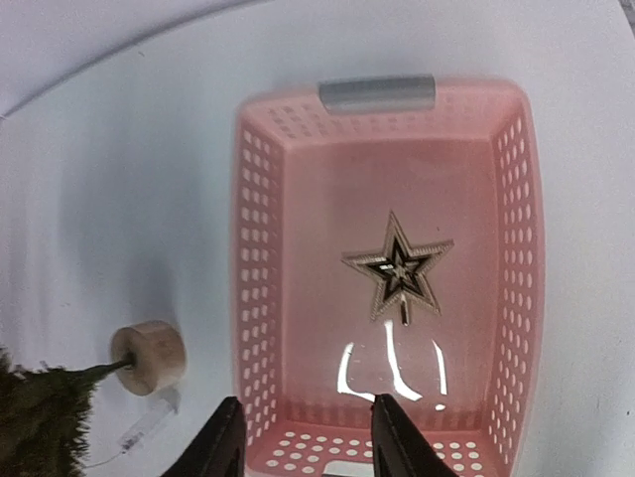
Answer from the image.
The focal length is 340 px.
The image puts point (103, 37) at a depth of 37.8cm.
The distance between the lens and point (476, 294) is 26.0cm.
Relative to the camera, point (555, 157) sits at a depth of 24.4cm.
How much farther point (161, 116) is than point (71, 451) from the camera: 18.4cm.
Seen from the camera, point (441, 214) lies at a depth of 27.2cm.
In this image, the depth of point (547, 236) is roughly 24.5cm.
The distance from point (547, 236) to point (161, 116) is 42.1cm.
